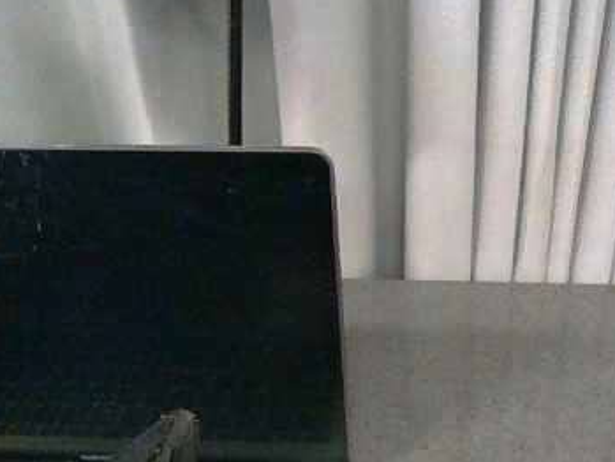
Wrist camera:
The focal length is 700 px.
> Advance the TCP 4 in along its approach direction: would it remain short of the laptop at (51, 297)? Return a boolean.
true
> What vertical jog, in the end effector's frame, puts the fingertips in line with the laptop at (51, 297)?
down 4.7 in
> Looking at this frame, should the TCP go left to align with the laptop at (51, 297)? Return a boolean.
true
